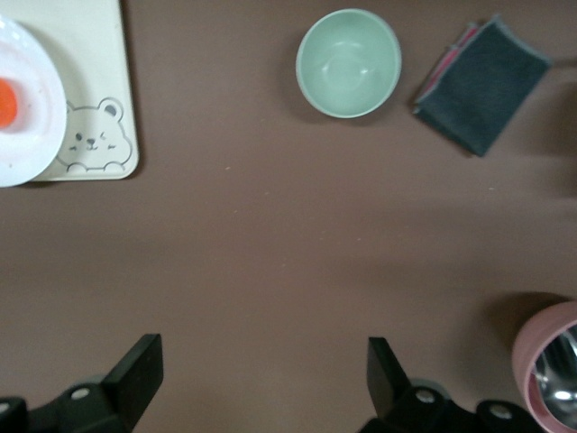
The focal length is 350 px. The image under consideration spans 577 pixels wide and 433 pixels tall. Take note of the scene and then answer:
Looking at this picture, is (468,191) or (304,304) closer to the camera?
(468,191)

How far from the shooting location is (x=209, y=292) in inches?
21.29

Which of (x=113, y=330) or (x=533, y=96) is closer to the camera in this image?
(x=533, y=96)

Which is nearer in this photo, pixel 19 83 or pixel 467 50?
pixel 467 50

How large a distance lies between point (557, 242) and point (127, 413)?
0.58 m

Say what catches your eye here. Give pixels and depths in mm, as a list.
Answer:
- plate (32, 126): 493 mm
- tray (99, 73): 474 mm
- pink cup (549, 361): 483 mm

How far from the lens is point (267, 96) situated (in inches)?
18.54

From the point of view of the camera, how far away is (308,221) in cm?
50.7

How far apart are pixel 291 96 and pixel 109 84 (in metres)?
0.25

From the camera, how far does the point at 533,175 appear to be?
18.71 inches

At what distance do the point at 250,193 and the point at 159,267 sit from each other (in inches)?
7.28

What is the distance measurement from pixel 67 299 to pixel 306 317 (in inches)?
15.04

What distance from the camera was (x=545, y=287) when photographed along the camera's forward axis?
1.675 feet

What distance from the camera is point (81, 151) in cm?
49.9

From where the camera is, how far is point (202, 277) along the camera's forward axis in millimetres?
536

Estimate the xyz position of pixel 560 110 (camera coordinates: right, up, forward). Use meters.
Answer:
(0.354, 0.141, 0.455)

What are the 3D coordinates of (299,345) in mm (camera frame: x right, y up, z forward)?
(14, -203, 554)

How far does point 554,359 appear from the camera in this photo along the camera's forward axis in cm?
48.2
